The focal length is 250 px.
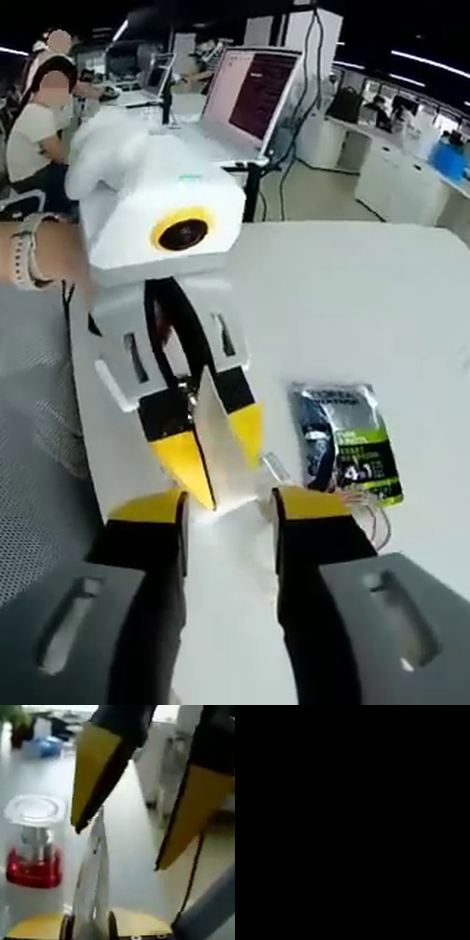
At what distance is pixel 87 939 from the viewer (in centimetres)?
9.3

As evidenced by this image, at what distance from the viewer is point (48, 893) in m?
0.152

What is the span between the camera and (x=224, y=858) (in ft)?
6.104

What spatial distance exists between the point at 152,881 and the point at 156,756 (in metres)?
1.959

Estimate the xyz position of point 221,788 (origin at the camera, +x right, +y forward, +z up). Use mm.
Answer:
(45, 101, 14)

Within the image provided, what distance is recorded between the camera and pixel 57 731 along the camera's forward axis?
112.8 cm

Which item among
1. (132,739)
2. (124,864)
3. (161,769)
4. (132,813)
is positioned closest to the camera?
(132,739)

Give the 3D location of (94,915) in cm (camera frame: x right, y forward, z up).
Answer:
(-0.8, 9.8, -3.8)

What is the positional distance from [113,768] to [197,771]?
1.48 inches

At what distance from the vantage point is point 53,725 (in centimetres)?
116.1

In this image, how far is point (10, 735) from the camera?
100.0 cm

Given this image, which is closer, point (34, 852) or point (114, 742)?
point (114, 742)

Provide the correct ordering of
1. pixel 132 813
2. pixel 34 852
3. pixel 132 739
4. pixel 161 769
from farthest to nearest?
pixel 161 769 > pixel 132 813 > pixel 34 852 > pixel 132 739

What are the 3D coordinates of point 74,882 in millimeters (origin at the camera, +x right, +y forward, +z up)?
(-56, 328, -80)

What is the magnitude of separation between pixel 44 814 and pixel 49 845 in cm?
1.9

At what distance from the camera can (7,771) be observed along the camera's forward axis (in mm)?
682

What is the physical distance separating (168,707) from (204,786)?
2315 mm

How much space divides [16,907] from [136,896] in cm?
19.4

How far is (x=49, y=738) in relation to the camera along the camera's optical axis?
2.940ft

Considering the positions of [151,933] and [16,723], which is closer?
[151,933]

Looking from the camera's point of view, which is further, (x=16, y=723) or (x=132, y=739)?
(x=16, y=723)

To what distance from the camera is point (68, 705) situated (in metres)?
2.102
